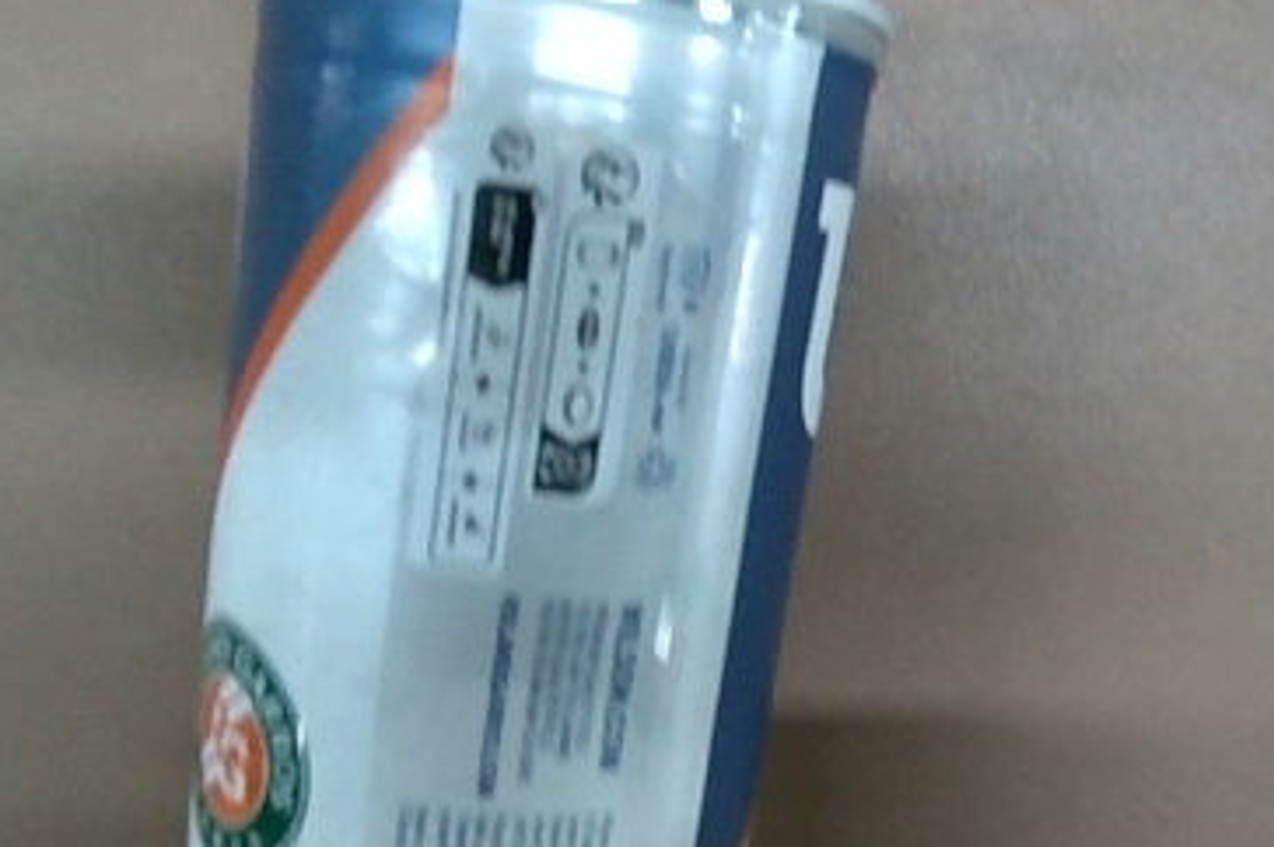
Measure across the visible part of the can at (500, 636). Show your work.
Actual span ≈ 6.6 cm
Opposite edges: (203, 594), (775, 676)
Span in pixels = √((775 - 203)² + (676 - 594)²) = 578 px
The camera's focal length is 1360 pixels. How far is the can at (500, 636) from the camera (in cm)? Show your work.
Depth = focal length × actual span / span in pixels = 1360 × 6.6 / 578 = 15.5 cm
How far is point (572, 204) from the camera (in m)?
0.14
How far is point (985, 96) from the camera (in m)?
0.20
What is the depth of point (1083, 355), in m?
0.21
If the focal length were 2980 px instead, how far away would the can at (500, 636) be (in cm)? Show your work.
Depth = focal length × actual span / span in pixels = 2980 × 6.6 / 578 = 34.0 cm
